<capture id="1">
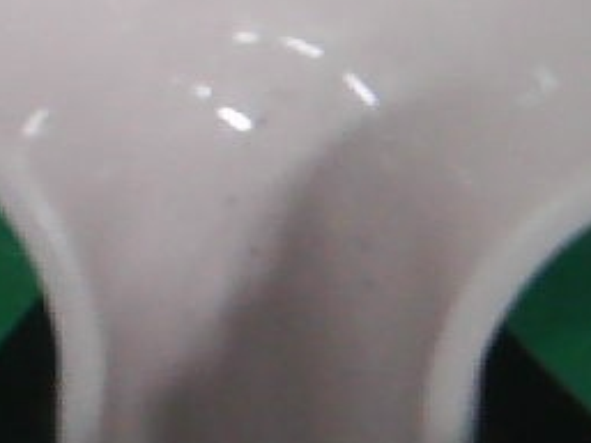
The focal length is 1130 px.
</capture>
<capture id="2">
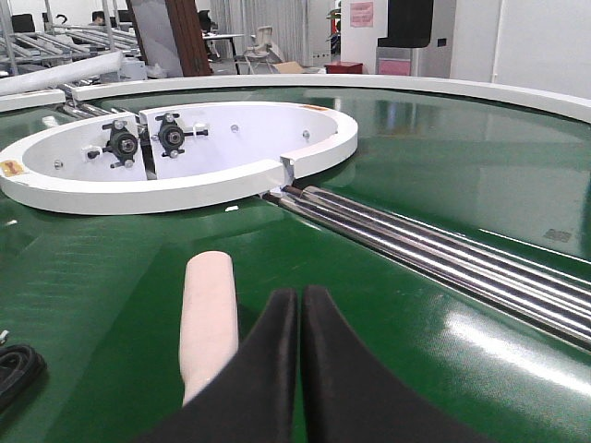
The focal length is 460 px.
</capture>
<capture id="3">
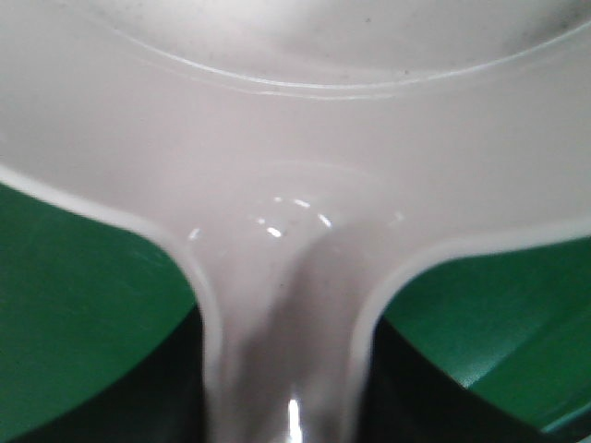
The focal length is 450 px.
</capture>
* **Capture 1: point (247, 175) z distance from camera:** 10.5 centimetres
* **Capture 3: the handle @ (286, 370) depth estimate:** 9.0 centimetres
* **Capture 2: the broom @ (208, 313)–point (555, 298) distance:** 30.6 centimetres
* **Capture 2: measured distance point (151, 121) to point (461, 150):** 68.4 centimetres
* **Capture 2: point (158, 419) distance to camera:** 30.3 centimetres
